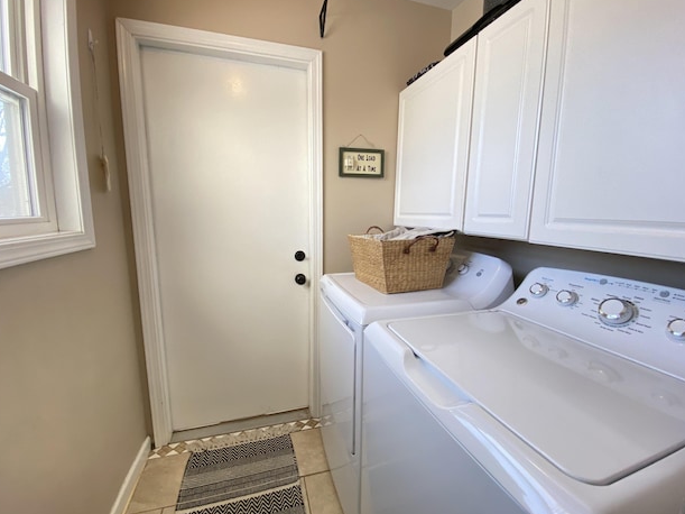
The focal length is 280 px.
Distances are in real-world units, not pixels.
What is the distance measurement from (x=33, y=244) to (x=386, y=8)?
2013mm

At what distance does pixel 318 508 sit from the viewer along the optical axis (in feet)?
4.41

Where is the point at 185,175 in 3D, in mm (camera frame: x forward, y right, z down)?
(1529, -850, -442)

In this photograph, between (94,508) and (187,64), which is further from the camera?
(187,64)

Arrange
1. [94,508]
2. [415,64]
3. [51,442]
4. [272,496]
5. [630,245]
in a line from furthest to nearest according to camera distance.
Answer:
[415,64] > [272,496] > [94,508] > [51,442] > [630,245]

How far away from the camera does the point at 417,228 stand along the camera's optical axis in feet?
5.22

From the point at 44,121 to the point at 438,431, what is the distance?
5.00 feet

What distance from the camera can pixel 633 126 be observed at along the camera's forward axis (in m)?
0.69

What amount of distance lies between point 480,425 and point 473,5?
6.94 feet

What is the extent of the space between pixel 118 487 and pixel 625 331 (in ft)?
6.65

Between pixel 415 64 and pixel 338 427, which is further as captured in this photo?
pixel 415 64

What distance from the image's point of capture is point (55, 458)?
2.94ft

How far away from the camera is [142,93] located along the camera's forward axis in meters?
1.42

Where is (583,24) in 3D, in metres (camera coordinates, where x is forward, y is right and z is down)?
(0.77, 0.66, -0.64)

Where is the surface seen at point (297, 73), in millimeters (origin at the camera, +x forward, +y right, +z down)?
(1617, -258, -1057)

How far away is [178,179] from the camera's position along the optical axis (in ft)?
4.99

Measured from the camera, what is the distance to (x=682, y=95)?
2.00ft

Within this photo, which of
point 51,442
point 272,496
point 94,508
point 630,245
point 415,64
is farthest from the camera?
point 415,64

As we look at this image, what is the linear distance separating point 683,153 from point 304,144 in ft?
4.93

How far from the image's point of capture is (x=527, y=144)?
94cm

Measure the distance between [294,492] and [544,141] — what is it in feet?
6.03

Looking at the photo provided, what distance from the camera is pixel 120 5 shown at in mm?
1309

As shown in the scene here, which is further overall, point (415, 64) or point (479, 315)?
point (415, 64)
